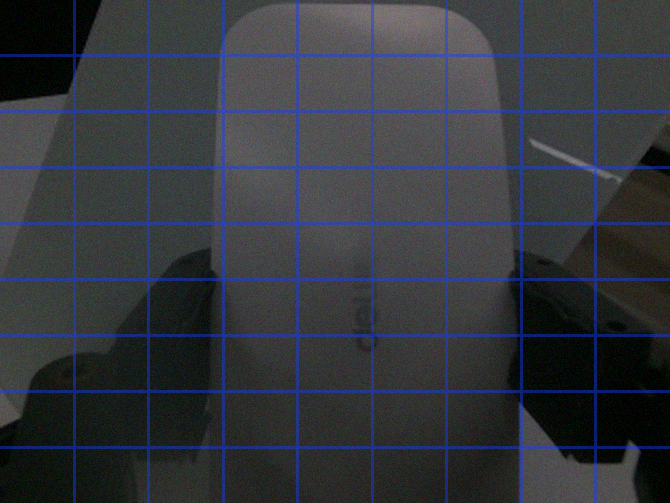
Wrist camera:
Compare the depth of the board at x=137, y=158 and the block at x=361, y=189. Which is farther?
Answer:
That would be the board.
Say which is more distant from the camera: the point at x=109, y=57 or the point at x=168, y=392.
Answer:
It's the point at x=109, y=57.
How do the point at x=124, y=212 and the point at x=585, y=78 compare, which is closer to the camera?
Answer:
It's the point at x=585, y=78.
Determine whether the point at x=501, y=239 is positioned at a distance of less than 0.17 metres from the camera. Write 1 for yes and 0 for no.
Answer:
1
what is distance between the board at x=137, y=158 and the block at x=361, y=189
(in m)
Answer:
roughly 0.139 metres
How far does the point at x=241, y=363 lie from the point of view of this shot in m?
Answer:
0.085 metres, roughly.
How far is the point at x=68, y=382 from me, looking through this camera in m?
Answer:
The depth is 0.060 metres.
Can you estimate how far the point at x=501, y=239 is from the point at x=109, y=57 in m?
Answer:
Roughly 0.190 metres.
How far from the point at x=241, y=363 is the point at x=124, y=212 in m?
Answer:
They're about 0.138 metres apart.
